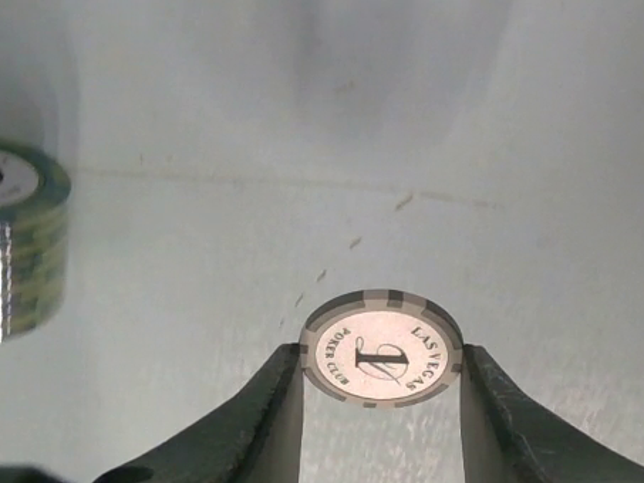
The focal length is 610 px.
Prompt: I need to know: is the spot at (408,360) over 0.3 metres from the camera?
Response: No.

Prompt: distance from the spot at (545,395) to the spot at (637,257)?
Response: The distance from the spot at (545,395) to the spot at (637,257) is 0.065 metres.

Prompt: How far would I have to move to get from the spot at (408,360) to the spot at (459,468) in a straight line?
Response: The distance separating the spot at (408,360) and the spot at (459,468) is roughly 0.124 metres.

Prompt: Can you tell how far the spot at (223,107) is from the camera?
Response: The photo places the spot at (223,107) at a depth of 0.165 metres.

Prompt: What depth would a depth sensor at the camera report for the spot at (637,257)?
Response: The distance between the lens and the spot at (637,257) is 0.191 metres.

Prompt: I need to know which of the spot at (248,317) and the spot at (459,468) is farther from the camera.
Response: As for the spot at (248,317) and the spot at (459,468), the farther away is the spot at (459,468).

